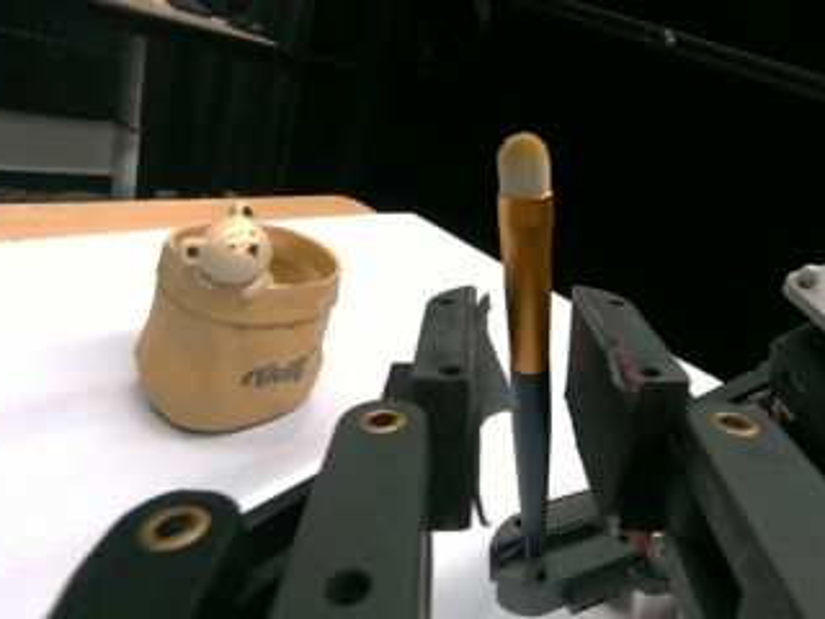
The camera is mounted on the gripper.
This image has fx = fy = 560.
Width of the tan pouch please.
around 76 millimeters
